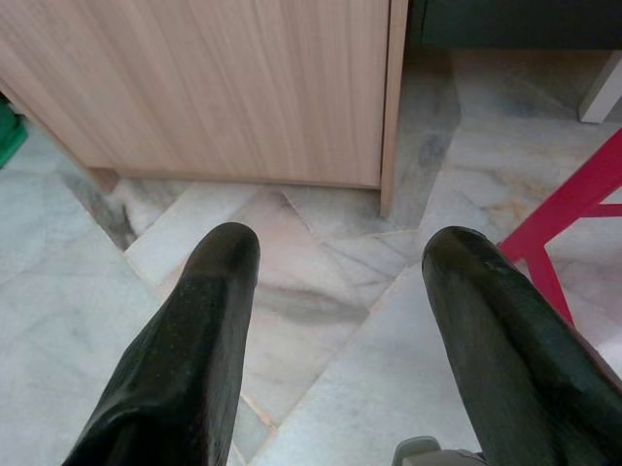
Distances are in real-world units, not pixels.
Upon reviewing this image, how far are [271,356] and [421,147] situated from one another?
49.9 cm

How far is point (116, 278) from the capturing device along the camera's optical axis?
28.18 inches

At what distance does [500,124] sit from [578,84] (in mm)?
216

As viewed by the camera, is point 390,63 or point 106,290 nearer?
point 390,63

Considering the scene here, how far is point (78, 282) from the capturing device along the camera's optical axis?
721mm

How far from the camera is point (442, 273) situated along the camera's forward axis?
0.089 m

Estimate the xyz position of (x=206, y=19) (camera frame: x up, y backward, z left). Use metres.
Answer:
(0.226, -0.427, 0.115)

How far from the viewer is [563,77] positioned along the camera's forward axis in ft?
2.831

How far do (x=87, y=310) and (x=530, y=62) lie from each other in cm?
105.3

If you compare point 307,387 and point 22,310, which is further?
point 22,310

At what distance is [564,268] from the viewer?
2.059ft

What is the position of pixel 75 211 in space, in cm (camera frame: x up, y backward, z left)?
(3.4, -80.8, 48.8)

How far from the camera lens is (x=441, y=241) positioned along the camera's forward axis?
94 millimetres

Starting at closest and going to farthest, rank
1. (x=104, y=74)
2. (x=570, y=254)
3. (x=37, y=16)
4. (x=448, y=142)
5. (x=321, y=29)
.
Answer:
(x=321, y=29) → (x=37, y=16) → (x=104, y=74) → (x=570, y=254) → (x=448, y=142)

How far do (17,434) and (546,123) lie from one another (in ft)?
3.585

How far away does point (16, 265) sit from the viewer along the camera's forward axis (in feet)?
2.486

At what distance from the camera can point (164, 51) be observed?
47.5cm

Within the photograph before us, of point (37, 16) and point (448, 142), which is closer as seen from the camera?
point (37, 16)

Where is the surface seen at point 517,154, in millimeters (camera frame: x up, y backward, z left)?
(143, -769, -404)

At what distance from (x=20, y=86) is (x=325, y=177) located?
46.9 centimetres

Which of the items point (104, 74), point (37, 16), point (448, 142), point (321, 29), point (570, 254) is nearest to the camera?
point (321, 29)

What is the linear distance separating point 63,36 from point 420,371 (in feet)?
2.130

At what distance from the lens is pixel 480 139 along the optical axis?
798 mm
